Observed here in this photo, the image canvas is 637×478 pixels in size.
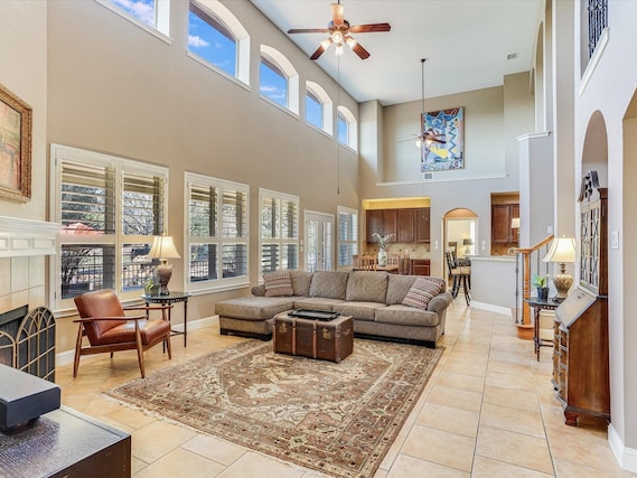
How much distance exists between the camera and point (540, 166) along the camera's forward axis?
6.11 m

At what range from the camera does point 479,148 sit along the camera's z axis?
32.4 ft

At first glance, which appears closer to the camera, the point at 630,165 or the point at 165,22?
the point at 630,165

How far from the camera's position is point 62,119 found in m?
3.62

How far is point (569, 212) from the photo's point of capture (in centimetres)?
500

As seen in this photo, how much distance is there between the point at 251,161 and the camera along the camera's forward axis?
6273mm

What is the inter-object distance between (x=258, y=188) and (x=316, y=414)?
4.47 meters

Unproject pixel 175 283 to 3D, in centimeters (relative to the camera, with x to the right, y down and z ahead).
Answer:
(-192, 60, 486)

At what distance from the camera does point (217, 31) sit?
19.3 ft

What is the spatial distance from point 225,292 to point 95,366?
2.26 meters

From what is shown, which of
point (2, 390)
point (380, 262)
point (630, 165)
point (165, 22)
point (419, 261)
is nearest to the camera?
point (2, 390)

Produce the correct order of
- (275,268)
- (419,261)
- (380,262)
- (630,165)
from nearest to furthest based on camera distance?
(630,165) < (275,268) < (380,262) < (419,261)

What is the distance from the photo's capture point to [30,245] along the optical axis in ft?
9.01

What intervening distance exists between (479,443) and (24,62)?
4173mm

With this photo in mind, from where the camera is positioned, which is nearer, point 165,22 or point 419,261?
point 165,22

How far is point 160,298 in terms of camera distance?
4041 millimetres

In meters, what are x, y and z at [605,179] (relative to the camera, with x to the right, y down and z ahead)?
(2.56, -0.53, 3.29)

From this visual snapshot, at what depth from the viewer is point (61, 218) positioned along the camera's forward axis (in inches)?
143

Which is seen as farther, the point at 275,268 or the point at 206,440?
the point at 275,268

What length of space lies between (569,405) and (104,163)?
15.6ft

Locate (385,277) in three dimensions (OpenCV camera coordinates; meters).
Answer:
(0.96, 0.54, 5.21)

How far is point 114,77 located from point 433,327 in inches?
182

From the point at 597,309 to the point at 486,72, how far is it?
815 cm
